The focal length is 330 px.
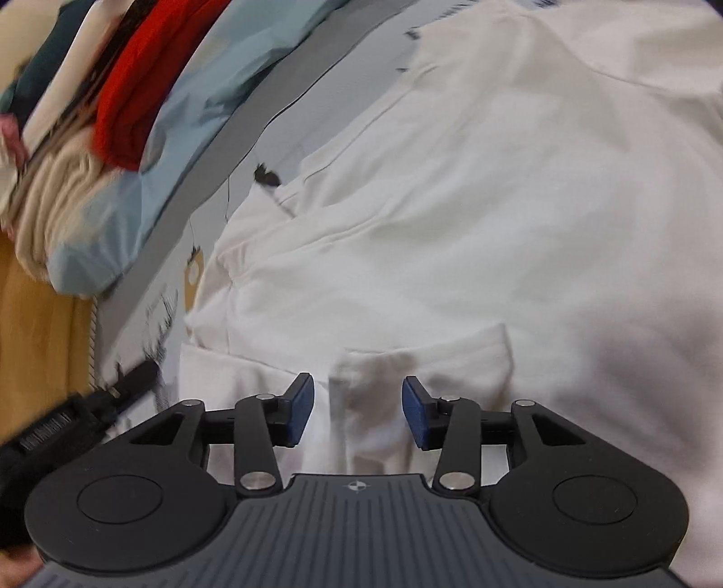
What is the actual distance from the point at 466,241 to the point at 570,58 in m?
0.17

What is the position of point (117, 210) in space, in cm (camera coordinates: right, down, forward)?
(-56.9, -22.2, 64.2)

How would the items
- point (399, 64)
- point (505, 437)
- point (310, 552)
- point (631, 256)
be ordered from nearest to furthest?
point (310, 552)
point (505, 437)
point (631, 256)
point (399, 64)

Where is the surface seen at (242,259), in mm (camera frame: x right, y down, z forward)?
(-114, -44, 325)

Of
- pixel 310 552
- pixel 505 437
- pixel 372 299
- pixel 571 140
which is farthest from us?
pixel 372 299

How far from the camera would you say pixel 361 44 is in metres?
0.32

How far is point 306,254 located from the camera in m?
0.28

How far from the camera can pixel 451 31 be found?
235 millimetres

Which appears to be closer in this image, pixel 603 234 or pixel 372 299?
pixel 603 234

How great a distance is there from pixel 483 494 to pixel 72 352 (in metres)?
1.29

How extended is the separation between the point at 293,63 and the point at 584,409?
53.3 centimetres

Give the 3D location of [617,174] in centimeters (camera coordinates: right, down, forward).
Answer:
(14.8, -7.3, 14.1)

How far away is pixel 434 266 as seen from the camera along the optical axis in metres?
0.21

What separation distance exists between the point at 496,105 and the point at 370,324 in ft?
0.60

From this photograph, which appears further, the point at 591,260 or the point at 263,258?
the point at 263,258

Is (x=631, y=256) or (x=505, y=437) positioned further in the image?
(x=631, y=256)

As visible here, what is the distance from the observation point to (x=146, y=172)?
0.64m

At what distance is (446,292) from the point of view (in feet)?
0.66

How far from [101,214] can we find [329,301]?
73.5 centimetres

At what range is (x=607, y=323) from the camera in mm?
138

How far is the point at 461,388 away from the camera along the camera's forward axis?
160mm

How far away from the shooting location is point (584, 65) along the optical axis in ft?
0.51

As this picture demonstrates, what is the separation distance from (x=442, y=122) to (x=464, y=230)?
0.309 ft
